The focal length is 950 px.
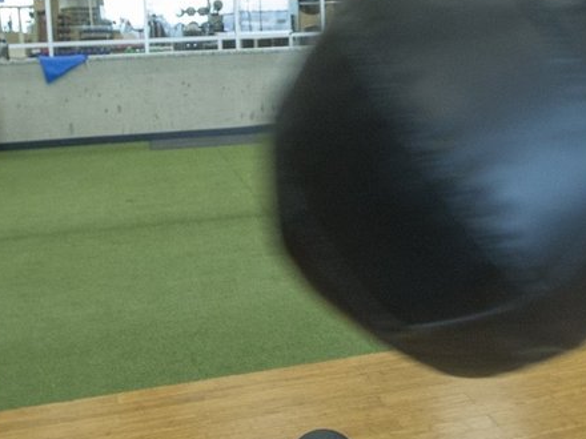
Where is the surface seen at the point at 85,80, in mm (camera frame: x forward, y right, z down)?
(10402, -2195, -1493)

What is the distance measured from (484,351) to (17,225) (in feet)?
18.9

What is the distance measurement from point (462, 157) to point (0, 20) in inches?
439

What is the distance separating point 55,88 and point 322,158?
10.0m

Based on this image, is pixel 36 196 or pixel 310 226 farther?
pixel 36 196

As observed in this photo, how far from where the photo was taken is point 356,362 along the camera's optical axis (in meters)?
3.32

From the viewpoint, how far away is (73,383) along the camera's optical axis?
3324 mm

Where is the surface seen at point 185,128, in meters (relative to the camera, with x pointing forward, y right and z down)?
(10.81, -1.19, -1.03)

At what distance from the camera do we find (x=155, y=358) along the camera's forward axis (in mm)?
3529

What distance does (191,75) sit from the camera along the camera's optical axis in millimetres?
10653

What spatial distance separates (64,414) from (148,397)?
260mm

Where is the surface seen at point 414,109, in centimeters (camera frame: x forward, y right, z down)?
(65, 8, -8)

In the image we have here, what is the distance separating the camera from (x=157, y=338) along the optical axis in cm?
376

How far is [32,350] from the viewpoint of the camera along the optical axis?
3.70m

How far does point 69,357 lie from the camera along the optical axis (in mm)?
3602

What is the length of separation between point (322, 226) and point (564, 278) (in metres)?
0.18

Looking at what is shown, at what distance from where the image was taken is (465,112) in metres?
0.64

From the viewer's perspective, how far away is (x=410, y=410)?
287 cm

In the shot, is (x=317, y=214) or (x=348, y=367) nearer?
(x=317, y=214)

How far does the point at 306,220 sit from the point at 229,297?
358 centimetres

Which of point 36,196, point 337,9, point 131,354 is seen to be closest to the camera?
point 337,9

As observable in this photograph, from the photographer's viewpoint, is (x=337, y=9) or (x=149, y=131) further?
(x=149, y=131)

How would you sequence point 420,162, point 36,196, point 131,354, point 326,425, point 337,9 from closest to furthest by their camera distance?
point 420,162
point 337,9
point 326,425
point 131,354
point 36,196
